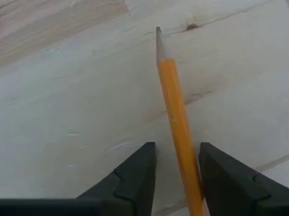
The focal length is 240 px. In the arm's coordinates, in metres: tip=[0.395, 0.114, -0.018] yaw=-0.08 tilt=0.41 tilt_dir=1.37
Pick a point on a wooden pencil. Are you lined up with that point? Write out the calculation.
Wooden pencil: at (175, 130)
Spot straight below the gripper: (177, 150)
Offset right in the image ~ -0.003 m
Offset up in the image ~ 0.009 m
Image right, in the arm's axes = (cos(yaw), sin(yaw)) = (cos(-0.08), sin(-0.08)) = (0.997, -0.080)
Image up, in the arm's axes = (-sin(yaw), cos(yaw)) = (0.080, 0.997)
Move = offset right * image right + offset up * image up = -0.003 * (0.997, -0.080) + 0.009 * (0.080, 0.997) = (-0.002, 0.009) m
Target = tip + move = (0.395, 0.114) + (-0.002, 0.009) = (0.393, 0.123) m
Distance to move = sqrt((-0.002)**2 + 0.009**2) = 0.009 m
Lined up (within 0.02 m)? 0.009 < 0.02, so yes
